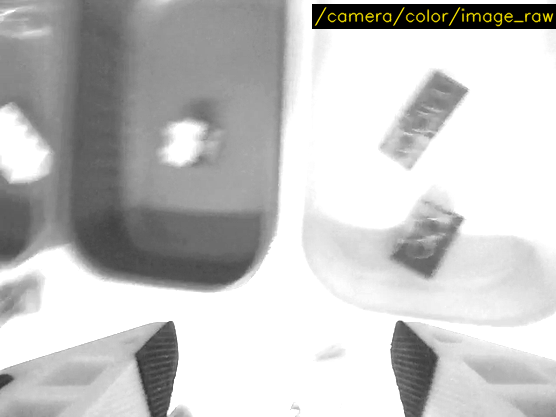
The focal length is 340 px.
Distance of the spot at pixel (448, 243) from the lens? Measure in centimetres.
22 centimeters
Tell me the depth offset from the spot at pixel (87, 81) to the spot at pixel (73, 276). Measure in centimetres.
6 centimeters
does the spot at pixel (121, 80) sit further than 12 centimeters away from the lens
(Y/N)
Y
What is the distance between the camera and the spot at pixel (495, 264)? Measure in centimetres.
23 centimeters
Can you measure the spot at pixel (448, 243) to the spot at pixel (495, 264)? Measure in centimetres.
5 centimeters
